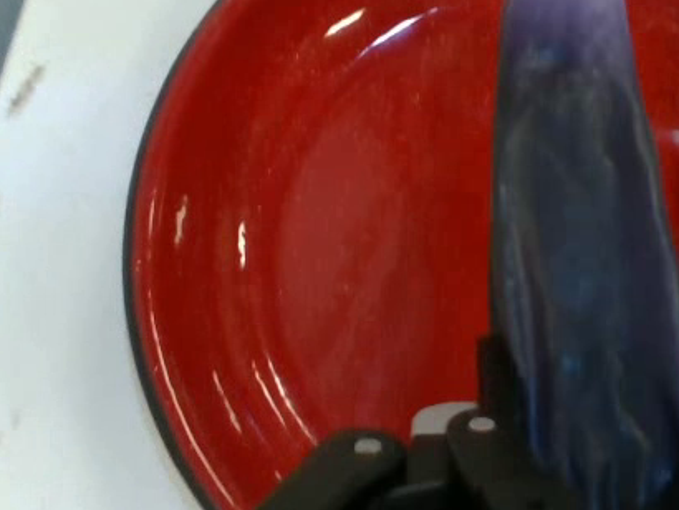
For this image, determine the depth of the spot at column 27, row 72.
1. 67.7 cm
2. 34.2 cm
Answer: 2
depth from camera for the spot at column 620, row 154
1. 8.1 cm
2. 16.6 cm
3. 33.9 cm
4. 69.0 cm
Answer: 2
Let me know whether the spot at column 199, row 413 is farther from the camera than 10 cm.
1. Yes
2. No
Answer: 1
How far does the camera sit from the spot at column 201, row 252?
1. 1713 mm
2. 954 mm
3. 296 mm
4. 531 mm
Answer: 3
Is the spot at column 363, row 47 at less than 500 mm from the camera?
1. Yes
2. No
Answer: 1
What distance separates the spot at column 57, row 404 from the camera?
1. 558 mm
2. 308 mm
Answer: 2
